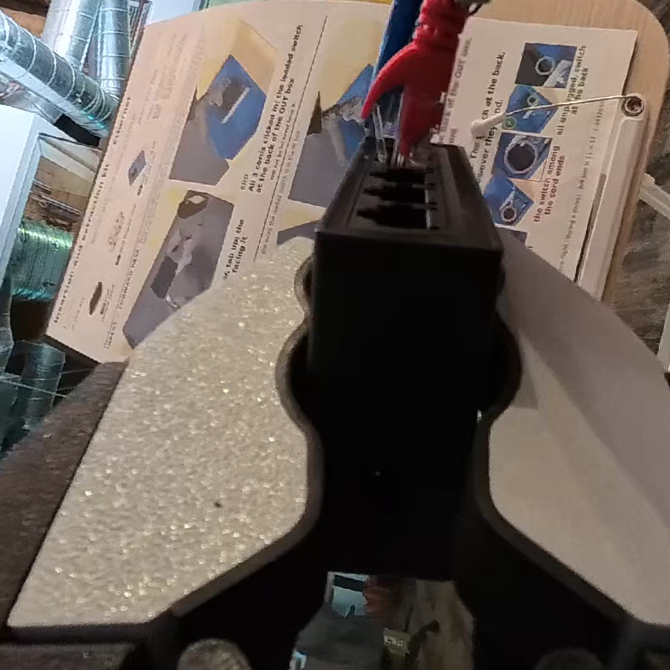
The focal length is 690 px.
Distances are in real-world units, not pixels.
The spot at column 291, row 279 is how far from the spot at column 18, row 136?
302.3 cm

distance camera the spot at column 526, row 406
8.6 cm

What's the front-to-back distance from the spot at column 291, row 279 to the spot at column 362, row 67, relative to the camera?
32.4 cm

